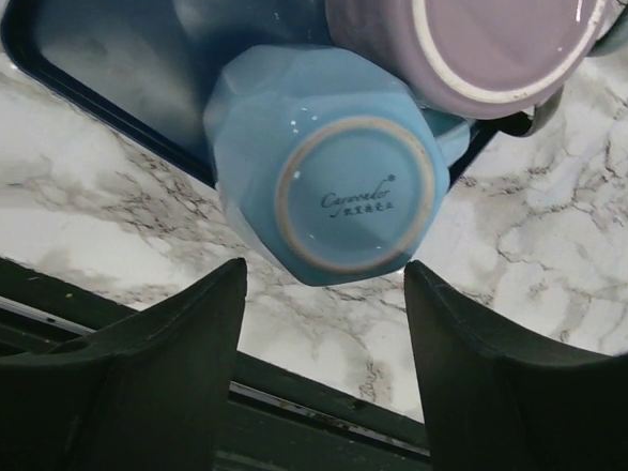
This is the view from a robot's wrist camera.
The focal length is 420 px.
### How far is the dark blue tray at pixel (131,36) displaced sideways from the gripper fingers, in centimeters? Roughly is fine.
I'd say 9 centimeters left.

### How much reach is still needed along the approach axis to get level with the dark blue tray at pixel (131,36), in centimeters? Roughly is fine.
Approx. 10 centimeters.

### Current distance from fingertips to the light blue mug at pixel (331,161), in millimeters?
Estimated at 50 millimeters.

